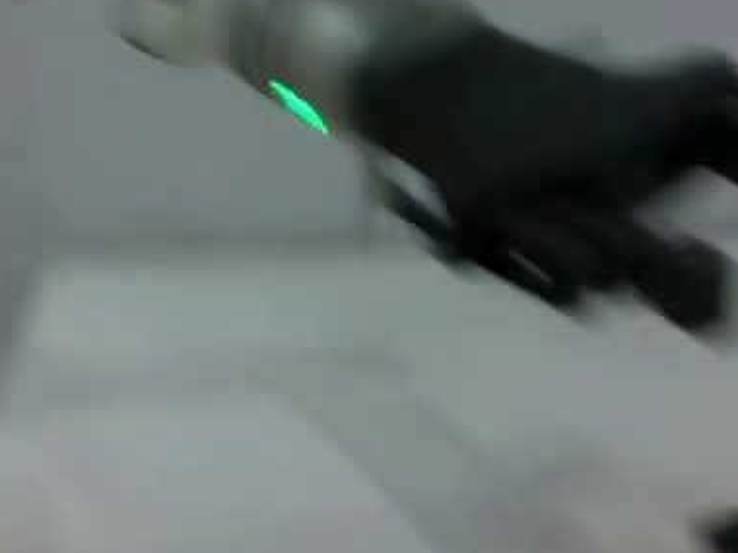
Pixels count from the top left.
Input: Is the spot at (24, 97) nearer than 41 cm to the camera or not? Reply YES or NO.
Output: NO
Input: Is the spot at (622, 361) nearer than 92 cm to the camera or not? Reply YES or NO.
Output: YES
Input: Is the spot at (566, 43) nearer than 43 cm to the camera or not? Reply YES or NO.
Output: NO
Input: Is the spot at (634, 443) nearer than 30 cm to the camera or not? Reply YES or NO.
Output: NO
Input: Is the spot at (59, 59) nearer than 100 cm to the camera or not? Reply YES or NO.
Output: YES
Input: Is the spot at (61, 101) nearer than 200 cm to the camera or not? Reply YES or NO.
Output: YES
